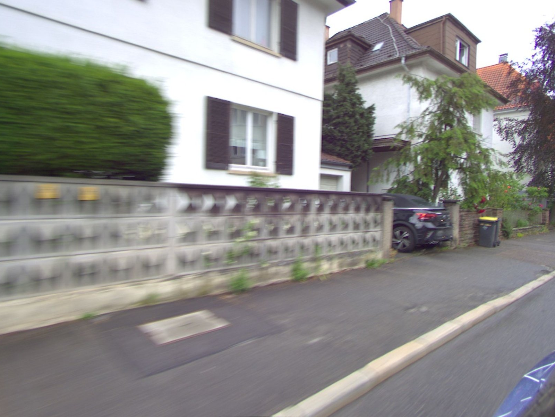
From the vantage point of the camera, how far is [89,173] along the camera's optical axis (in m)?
3.74

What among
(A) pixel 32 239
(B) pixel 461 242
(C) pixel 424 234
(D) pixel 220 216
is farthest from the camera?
(B) pixel 461 242

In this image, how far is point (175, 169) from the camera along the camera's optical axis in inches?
294

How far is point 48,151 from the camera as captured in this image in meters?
3.27

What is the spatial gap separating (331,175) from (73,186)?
413 inches

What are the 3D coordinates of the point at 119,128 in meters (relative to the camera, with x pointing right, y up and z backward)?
(-1.75, 0.86, -3.72)

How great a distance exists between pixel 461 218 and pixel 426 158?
2.08 meters

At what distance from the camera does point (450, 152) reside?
38.9ft

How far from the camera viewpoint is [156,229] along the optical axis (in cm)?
416

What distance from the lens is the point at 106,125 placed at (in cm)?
361

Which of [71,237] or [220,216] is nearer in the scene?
[71,237]

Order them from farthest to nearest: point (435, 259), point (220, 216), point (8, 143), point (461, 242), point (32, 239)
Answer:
point (461, 242), point (435, 259), point (220, 216), point (32, 239), point (8, 143)

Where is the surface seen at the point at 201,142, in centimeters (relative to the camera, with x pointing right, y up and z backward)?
(-178, 148, -790)

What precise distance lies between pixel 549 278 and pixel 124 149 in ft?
27.4

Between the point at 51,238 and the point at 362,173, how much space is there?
1549 centimetres

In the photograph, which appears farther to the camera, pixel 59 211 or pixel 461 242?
pixel 461 242

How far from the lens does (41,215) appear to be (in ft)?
10.9

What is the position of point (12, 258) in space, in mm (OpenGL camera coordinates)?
(-2549, -461, -3187)

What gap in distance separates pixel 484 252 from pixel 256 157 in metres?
6.74

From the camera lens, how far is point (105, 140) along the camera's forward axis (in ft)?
11.9

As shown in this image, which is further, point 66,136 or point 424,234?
point 424,234

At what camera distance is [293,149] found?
989cm

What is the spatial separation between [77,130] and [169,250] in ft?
5.59
